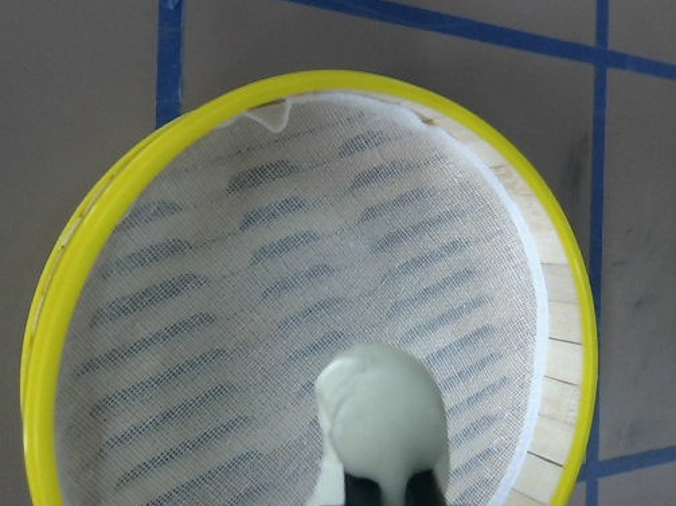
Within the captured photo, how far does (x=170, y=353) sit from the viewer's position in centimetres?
23.3

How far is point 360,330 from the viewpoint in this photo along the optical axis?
26.9 cm

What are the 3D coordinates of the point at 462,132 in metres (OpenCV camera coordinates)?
(0.050, -0.048, 0.249)

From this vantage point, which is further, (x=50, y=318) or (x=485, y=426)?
(x=485, y=426)

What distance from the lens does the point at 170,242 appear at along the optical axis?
9.02 inches

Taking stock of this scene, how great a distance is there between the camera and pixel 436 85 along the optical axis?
30.4 cm

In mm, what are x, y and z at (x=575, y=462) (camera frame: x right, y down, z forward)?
(103, 91, 270)

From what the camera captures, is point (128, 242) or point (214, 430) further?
point (214, 430)

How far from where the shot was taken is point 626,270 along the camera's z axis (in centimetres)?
36.8

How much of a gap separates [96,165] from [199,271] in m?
0.055

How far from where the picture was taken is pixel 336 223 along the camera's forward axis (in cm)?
26.1

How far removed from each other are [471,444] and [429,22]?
0.201 m

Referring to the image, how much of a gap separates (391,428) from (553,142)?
9.44 inches

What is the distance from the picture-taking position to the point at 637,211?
0.371 m

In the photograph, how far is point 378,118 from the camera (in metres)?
0.250

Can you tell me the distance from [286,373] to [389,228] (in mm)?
75

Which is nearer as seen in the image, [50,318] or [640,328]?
[50,318]

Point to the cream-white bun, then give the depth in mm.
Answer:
(378, 420), 150 mm
